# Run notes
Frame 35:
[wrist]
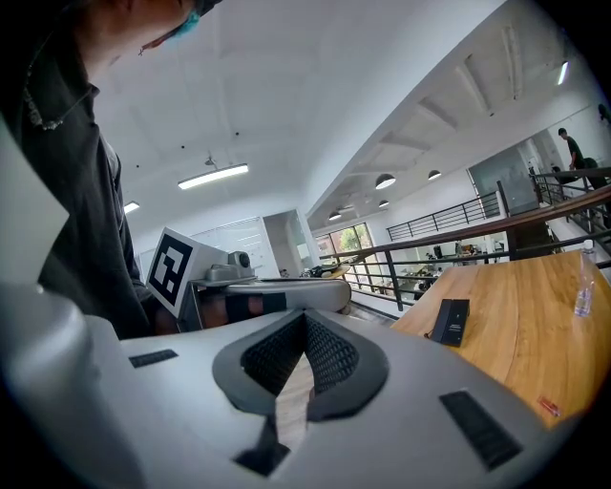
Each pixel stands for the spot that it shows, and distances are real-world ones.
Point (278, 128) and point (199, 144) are 153 centimeters apart.
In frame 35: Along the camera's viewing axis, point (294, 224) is 380 centimeters out.
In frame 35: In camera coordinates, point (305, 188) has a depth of 322 centimeters.
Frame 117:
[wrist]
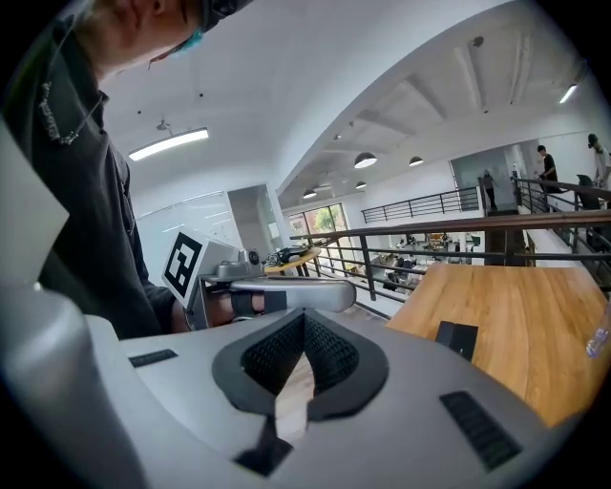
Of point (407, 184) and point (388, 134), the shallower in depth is point (388, 134).
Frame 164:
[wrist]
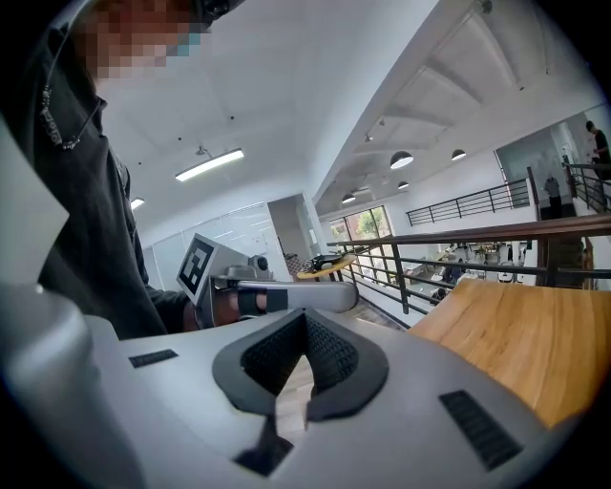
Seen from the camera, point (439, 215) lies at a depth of 470 centimeters.
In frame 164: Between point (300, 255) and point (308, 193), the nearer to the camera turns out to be point (308, 193).
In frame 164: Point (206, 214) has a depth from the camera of 292 centimeters.
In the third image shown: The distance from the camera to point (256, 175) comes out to 307 centimeters.
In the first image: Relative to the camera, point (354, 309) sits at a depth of 232 centimeters.
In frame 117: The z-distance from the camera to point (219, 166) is 253 centimeters.
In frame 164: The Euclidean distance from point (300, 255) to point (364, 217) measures 366 centimeters.
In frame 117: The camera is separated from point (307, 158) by 193 centimeters.
